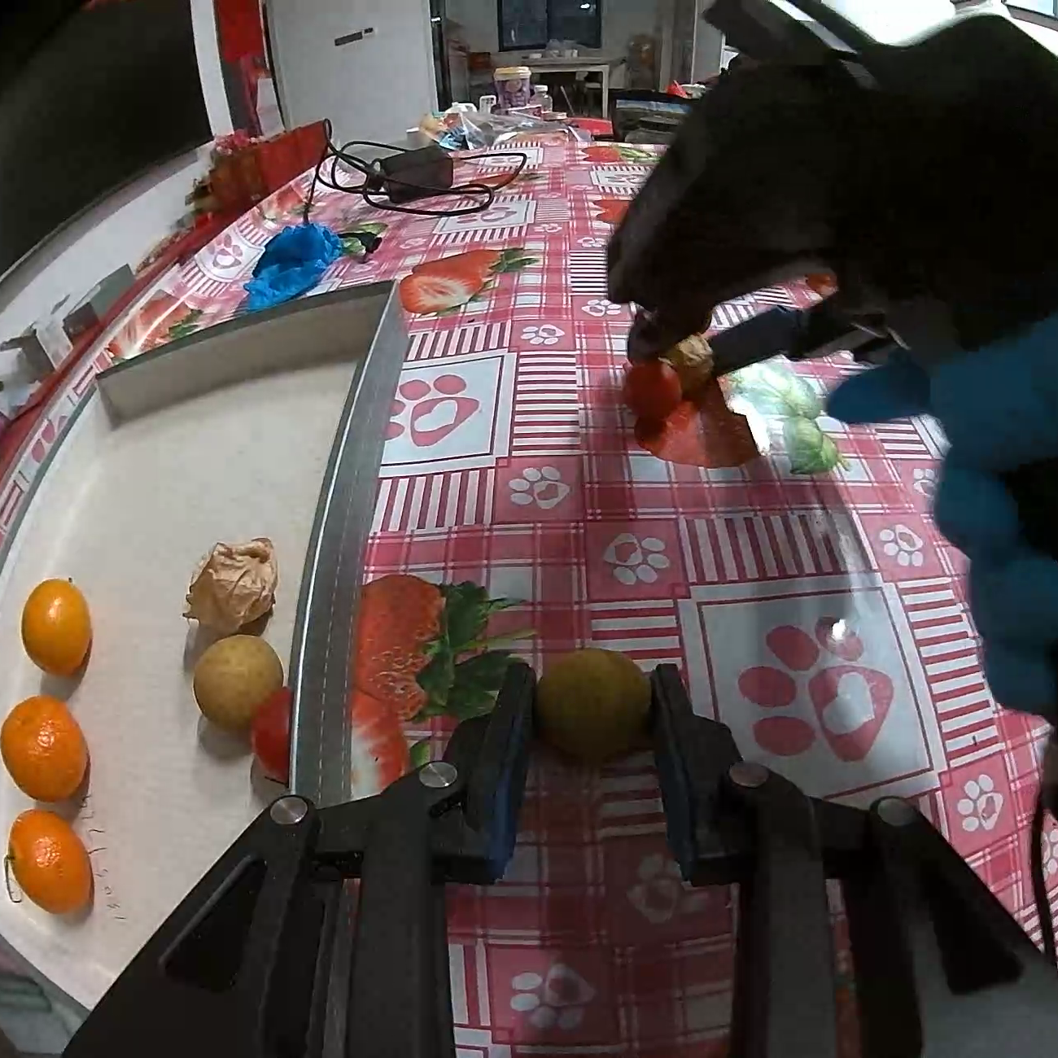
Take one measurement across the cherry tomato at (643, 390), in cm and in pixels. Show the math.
Actual size ≈ 2.2 cm
Edges: (623, 390), (681, 390)
Size in the image = 681 - 623 = 58 px
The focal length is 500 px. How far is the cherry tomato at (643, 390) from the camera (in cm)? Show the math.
Distance from the camera = focal length × actual size / size in the image = 500 × 2.2 / 58 = 19.0 cm
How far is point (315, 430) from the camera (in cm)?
17.9
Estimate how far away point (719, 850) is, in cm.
6.4
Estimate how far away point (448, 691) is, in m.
0.13
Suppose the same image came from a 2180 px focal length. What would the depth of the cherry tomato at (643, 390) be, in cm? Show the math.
Distance from the camera = focal length × actual size / size in the image = 2180 × 2.2 / 58 = 82.7 cm
